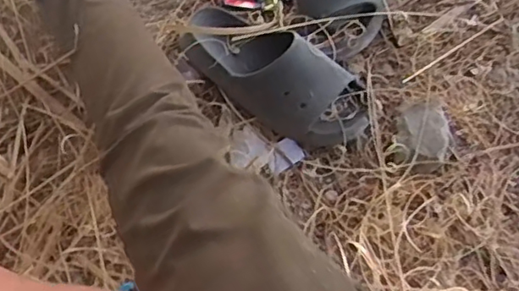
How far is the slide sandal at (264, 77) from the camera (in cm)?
83.4
